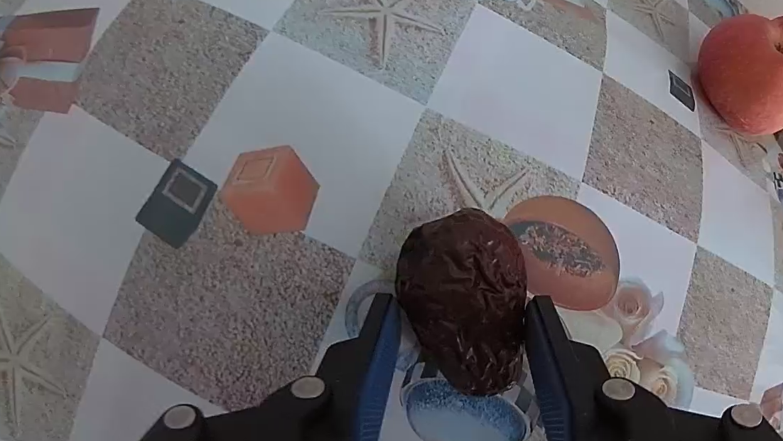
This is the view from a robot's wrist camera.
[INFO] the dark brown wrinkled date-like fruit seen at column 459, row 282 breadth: 3 centimeters
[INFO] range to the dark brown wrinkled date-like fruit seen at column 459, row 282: 11 centimeters
